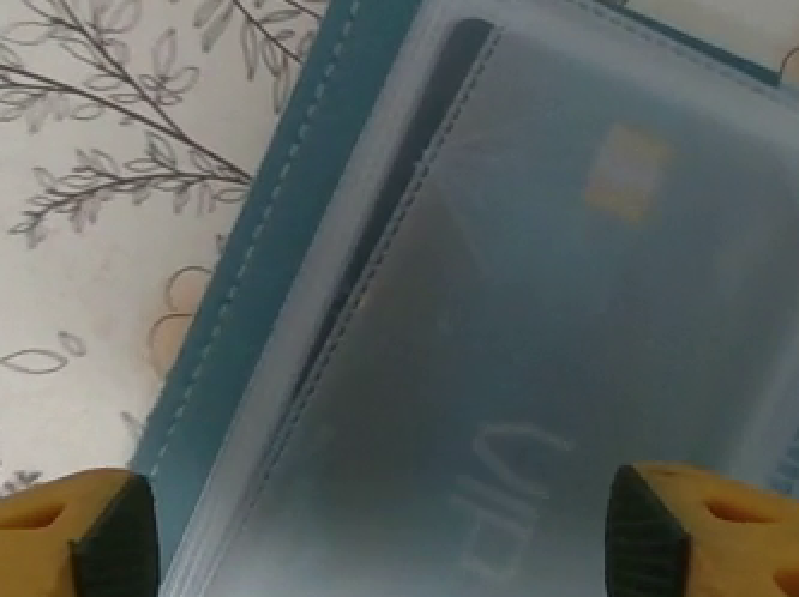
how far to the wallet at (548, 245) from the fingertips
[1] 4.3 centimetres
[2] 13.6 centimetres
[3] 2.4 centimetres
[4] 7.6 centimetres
[1]
